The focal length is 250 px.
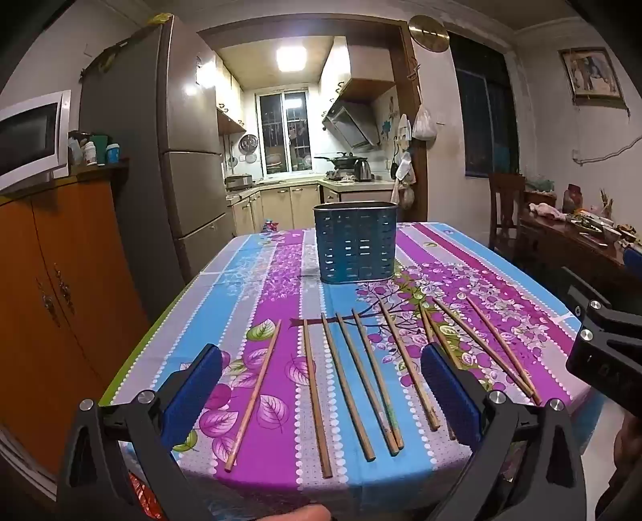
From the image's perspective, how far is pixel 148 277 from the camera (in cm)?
90.1

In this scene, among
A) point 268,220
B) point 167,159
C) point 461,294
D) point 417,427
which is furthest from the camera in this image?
point 268,220

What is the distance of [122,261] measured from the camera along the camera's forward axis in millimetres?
745

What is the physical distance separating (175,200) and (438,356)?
97.7 cm

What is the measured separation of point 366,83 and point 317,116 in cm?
187.0

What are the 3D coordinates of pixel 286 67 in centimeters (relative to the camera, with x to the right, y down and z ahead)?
(-41.9, -253.7, 223.4)

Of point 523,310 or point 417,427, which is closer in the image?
point 417,427

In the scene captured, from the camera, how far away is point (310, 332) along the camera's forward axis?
34.1 cm

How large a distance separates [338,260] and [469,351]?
0.28m

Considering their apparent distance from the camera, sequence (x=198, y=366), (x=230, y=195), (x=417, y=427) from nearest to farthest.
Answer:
1. (x=198, y=366)
2. (x=417, y=427)
3. (x=230, y=195)

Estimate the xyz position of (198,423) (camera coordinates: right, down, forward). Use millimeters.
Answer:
(-129, 160, 202)

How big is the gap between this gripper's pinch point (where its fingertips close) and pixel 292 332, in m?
0.23

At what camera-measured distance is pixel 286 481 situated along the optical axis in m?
0.15

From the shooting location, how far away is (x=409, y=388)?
0.23m

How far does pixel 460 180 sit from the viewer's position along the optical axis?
153.2cm

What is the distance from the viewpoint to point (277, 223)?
3253 millimetres

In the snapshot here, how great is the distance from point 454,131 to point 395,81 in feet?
2.01

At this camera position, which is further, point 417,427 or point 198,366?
point 417,427

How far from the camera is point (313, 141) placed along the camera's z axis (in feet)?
10.86

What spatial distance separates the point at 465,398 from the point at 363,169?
2.27 m

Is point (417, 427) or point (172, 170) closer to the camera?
point (417, 427)

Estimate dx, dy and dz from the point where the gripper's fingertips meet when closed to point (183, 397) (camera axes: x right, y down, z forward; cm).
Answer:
(-5.0, 1.1, -5.9)

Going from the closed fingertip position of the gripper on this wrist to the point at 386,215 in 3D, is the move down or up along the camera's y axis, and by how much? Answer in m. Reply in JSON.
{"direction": "up", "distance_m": 0.136}

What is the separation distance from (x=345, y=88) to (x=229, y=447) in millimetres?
2314

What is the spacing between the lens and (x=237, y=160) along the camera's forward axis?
3.20m

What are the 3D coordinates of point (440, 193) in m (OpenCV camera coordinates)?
(0.857, -0.566, 1.545)

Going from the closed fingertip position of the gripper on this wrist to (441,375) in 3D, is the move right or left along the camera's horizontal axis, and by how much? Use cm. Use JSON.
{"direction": "right", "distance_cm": 5.2}
